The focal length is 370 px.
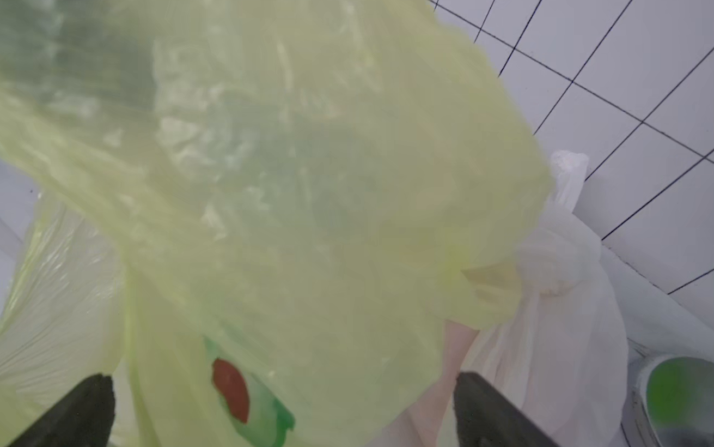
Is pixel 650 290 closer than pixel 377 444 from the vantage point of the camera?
No

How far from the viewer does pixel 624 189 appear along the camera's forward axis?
49.6 centimetres

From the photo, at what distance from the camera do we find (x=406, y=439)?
356 mm

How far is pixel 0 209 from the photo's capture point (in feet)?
1.22

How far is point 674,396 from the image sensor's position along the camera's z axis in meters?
0.42

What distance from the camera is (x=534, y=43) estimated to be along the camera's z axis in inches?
19.19

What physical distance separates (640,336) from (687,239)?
0.11m

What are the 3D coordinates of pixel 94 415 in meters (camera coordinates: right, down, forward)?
(-0.060, 0.041, 0.076)

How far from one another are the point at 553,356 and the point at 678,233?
0.878ft

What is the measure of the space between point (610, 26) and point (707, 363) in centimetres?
32.2

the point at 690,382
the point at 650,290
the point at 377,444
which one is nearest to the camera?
the point at 377,444

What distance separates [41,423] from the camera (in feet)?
0.21

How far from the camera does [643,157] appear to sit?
46.8 cm

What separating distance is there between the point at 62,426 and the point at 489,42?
1.898ft

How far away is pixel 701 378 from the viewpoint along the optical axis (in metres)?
0.43

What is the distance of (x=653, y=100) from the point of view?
1.436 ft

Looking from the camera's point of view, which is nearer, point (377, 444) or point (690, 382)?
point (377, 444)

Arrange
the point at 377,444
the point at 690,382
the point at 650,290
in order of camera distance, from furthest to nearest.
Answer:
1. the point at 650,290
2. the point at 690,382
3. the point at 377,444

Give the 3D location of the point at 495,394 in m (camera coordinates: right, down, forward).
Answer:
(0.029, 0.034, 0.092)

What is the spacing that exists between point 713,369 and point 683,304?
0.08m

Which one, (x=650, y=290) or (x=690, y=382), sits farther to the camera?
(x=650, y=290)

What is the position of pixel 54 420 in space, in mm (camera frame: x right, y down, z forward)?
(-62, 38, 67)

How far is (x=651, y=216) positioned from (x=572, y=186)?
0.377 feet
